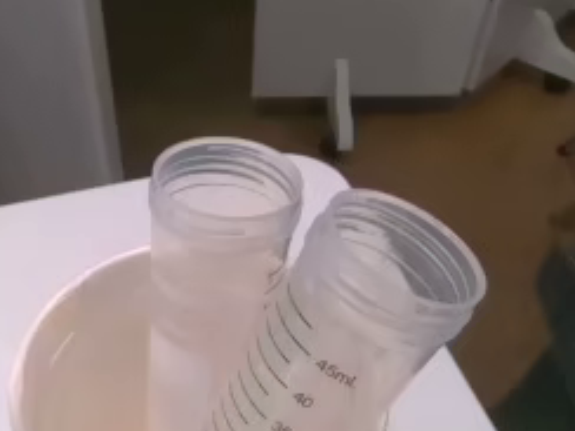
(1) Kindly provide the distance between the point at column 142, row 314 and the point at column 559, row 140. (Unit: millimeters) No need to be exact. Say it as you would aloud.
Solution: one thousand three hundred seventy-five millimetres
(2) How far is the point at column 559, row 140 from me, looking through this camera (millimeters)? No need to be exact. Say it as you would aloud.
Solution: one thousand four hundred forty-seven millimetres
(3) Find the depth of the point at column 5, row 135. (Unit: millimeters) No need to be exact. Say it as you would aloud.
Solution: one thousand four millimetres
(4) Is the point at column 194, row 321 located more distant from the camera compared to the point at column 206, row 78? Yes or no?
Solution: no
